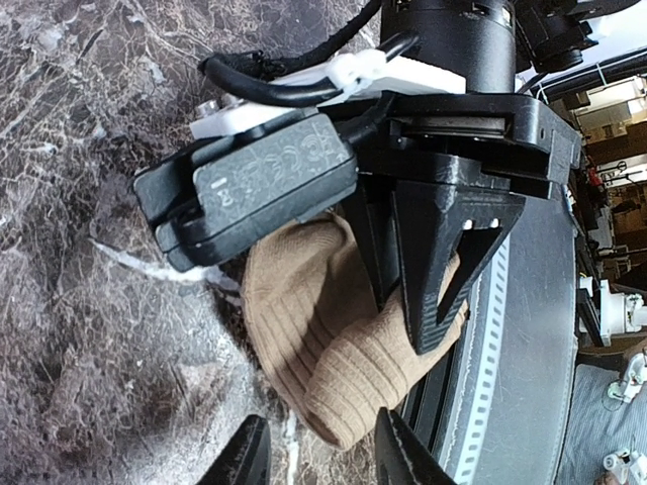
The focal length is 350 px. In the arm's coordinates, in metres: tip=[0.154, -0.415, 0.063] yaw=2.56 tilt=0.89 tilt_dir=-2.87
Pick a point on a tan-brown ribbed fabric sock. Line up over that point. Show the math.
Tan-brown ribbed fabric sock: pixel (342, 361)
Where the gripper would land: (245, 396)
Error right in the picture ≈ 0.028 m
Error up in the picture ≈ 0.016 m
Picture right, in the arm's axes = (cos(yaw), sin(yaw)) = (cos(2.56), sin(2.56)) = (-0.836, 0.549)
Picture up, in the arm's axes = (-sin(yaw), cos(yaw)) = (-0.549, -0.836)
Move = error right * picture right + error up * picture up = 0.028 * (-0.836, 0.549) + 0.016 * (-0.549, -0.836) = (-0.032, 0.002) m
Goal = tip + move = (0.154, -0.415) + (-0.032, 0.002) = (0.122, -0.413) m
Length of the move = sqrt((-0.032)^2 + 0.002^2) = 0.032 m
Lined up before moving (within 0.02 m)? 0.032 >= 0.02, so no
